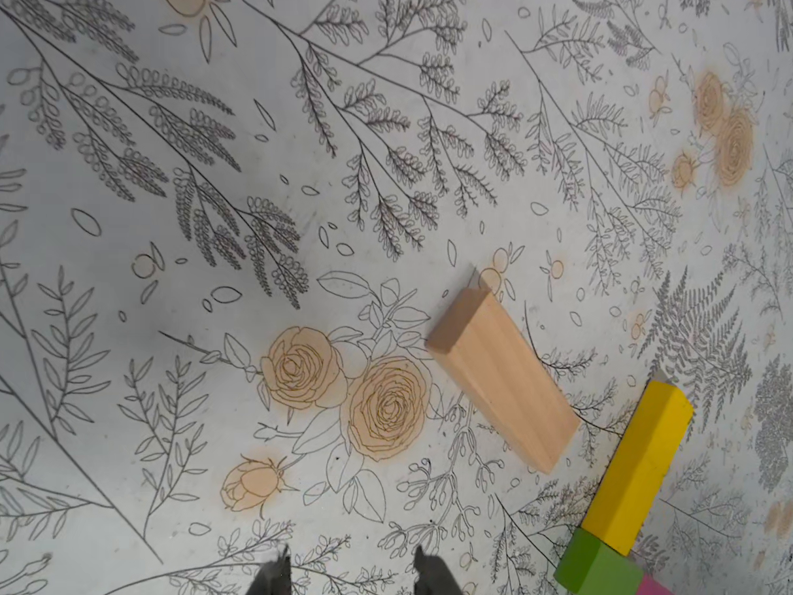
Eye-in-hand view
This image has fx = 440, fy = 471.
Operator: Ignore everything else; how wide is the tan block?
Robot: 33 millimeters
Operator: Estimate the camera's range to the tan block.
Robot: 177 millimeters
